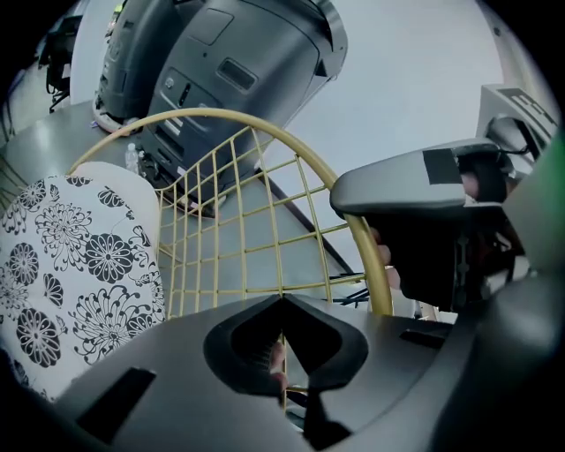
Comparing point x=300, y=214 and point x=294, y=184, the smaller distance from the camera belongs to point x=294, y=184.
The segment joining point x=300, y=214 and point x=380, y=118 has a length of 1.149 m.
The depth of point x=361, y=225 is 0.094 m.
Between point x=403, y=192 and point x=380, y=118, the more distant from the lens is point x=380, y=118.
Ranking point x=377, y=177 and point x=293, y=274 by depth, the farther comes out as point x=293, y=274.
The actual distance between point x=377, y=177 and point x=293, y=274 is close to 1.129 m.
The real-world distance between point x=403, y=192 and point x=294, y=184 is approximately 1.264 m.
